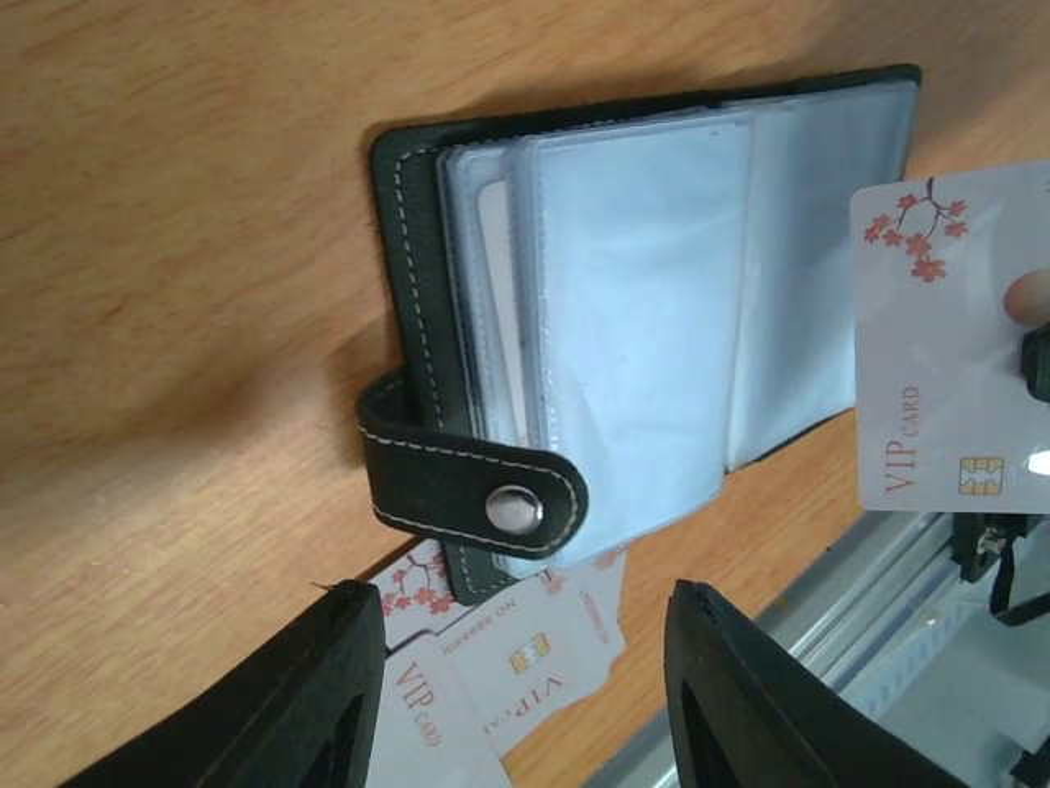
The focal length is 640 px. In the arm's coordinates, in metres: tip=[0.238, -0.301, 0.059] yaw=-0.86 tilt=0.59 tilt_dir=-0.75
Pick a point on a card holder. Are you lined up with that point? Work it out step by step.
Card holder: pixel (617, 274)
Going straight down, the gripper lands at: (453, 540)
Offset right in the picture ≈ 0.043 m
Offset up in the picture ≈ 0.039 m
Picture right, in the arm's axes = (cos(yaw), sin(yaw)) = (cos(-0.86), sin(-0.86)) = (0.652, -0.758)
Picture up, in the arm's axes = (-sin(yaw), cos(yaw)) = (0.758, 0.652)
Move = offset right × picture right + offset up × picture up = 0.043 × (0.652, -0.758) + 0.039 × (0.758, 0.652) = (0.058, -0.007) m
Target = tip + move = (0.238, -0.301) + (0.058, -0.007) = (0.296, -0.308) m
Distance to move = √(0.058² + (-0.007)²) = 0.058 m
Lined up (within 0.02 m)? 0.058 ≥ 0.02, so no
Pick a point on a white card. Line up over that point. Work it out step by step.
White card: pixel (954, 263)
Going straight down, the gripper lands at: (453, 540)
Offset right in the picture ≈ 0.110 m
Offset up in the picture ≈ 0.040 m
Picture right, in the arm's axes = (cos(yaw), sin(yaw)) = (cos(-0.86), sin(-0.86)) = (0.652, -0.758)
Picture up, in the arm's axes = (-sin(yaw), cos(yaw)) = (0.758, 0.652)
Move = offset right × picture right + offset up × picture up = 0.110 × (0.652, -0.758) + 0.040 × (0.758, 0.652) = (0.102, -0.057) m
Target = tip + move = (0.238, -0.301) + (0.102, -0.057) = (0.340, -0.358) m
Distance to move = √(0.102² + (-0.057)²) = 0.117 m
Already lined up (within 0.02 m)? 0.117 ≥ 0.02, so no
